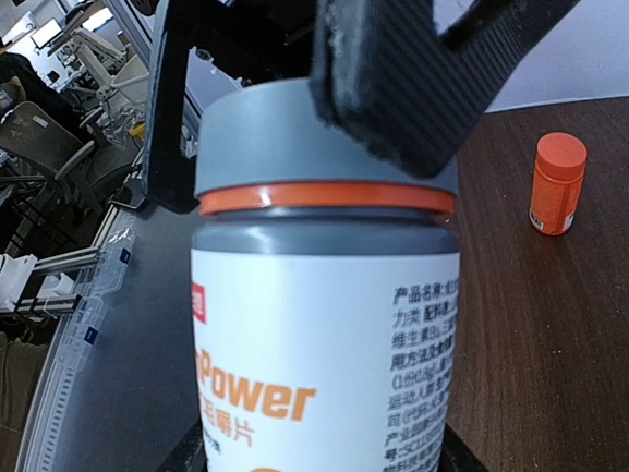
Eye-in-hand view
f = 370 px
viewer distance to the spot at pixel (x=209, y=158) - 5.3 cm.
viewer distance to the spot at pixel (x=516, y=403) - 27.3 cm.
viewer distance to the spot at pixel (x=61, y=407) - 44.9 cm.
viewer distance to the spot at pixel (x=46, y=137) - 156.6 cm.
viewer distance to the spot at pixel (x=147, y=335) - 47.8 cm.
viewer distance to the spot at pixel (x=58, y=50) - 259.8 cm.
